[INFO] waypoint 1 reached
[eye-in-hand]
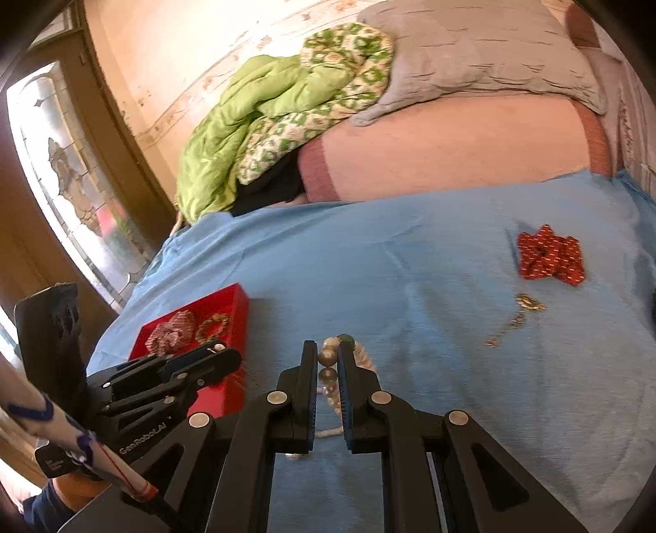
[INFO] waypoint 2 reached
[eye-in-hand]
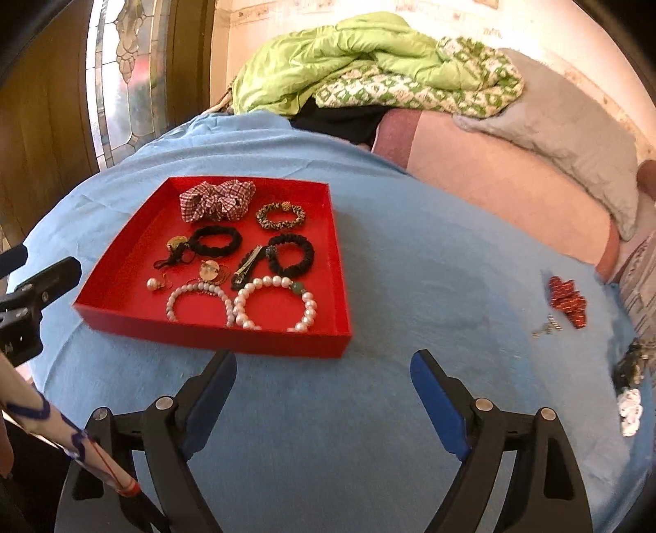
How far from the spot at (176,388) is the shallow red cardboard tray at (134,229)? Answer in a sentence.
The distance of the shallow red cardboard tray at (134,229) from the spot at (176,388) is about 19 cm.
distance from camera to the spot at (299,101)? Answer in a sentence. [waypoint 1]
Seen from the camera, the spot at (299,101) lies at a depth of 47 cm.
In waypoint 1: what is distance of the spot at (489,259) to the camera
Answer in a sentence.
The distance from the camera to the spot at (489,259) is 26 cm.
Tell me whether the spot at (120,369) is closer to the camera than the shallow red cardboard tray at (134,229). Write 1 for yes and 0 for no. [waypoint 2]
1
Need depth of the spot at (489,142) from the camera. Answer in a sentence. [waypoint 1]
Along the camera's viewing axis, the spot at (489,142) is 36 cm out.
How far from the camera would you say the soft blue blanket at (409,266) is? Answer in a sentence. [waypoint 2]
The distance between the lens and the soft blue blanket at (409,266) is 28 cm.
